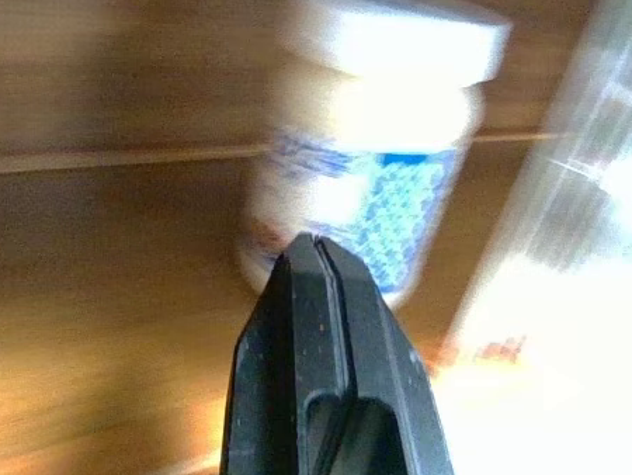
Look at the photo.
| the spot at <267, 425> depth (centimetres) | 6.8 |
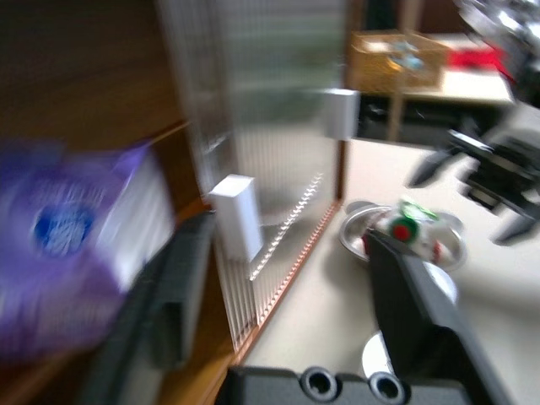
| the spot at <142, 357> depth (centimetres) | 6.8 |
